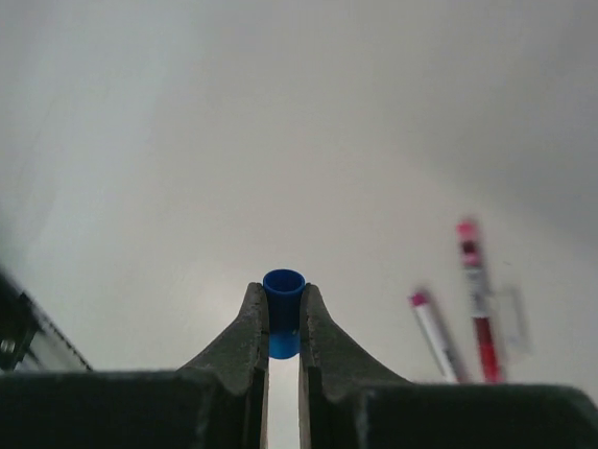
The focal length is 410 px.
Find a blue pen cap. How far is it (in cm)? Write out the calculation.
Location: (283, 283)
Endpoints: (284, 269), (284, 358)
Apparent size = 358 - 269 = 89 px
True size: about 3.3 cm
Depth = focal length * true size / apparent size = 410 * 3.3 / 89 = 15.2 cm
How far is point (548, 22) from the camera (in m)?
0.245
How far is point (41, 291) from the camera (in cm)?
42.2
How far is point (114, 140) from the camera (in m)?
0.384
